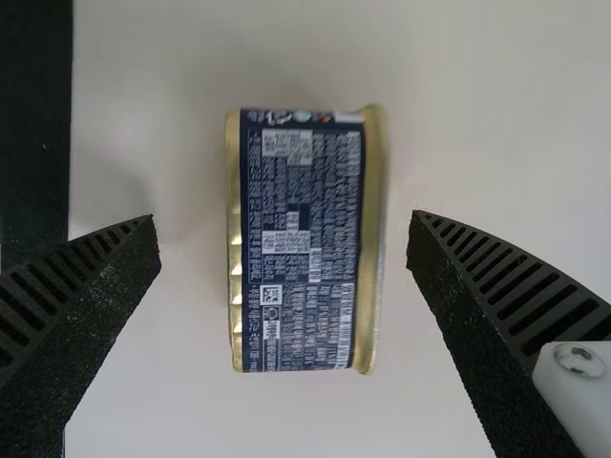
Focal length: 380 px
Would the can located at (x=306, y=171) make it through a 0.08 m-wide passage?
Yes.
